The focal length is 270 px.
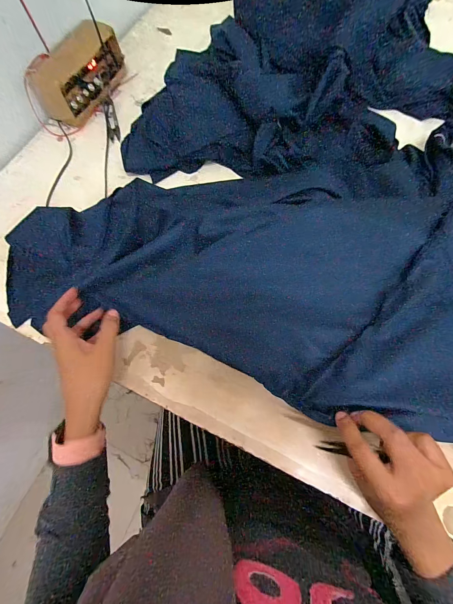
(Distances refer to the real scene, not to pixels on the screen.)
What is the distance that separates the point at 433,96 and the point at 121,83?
1.989 ft

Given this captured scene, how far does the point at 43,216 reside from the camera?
408 millimetres

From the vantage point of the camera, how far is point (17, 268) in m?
0.409

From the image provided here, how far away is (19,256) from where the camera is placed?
40.8 centimetres

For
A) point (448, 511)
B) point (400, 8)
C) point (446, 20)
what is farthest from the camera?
point (446, 20)

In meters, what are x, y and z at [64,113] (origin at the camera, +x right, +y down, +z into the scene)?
(-0.296, -0.345, 0.496)

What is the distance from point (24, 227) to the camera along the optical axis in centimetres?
40.9

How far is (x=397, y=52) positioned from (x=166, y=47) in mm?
473

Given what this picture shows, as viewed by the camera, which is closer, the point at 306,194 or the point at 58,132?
the point at 306,194

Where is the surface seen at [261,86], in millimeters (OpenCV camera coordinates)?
(57, -351, 441)

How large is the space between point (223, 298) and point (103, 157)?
361 millimetres

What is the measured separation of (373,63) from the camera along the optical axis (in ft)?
1.594

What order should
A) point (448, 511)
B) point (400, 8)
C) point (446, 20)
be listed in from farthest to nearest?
point (446, 20) → point (400, 8) → point (448, 511)

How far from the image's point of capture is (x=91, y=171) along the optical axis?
0.497 metres

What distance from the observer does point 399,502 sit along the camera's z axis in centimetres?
22.8

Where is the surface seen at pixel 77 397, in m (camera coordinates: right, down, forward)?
(-0.166, 0.106, 0.301)

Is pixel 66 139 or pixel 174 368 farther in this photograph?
pixel 66 139

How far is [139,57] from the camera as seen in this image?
588 millimetres

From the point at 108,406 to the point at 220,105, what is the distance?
98.4 centimetres

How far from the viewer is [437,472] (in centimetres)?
24.0

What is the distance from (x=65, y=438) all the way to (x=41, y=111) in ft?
1.919

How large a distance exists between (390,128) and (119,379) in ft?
1.890
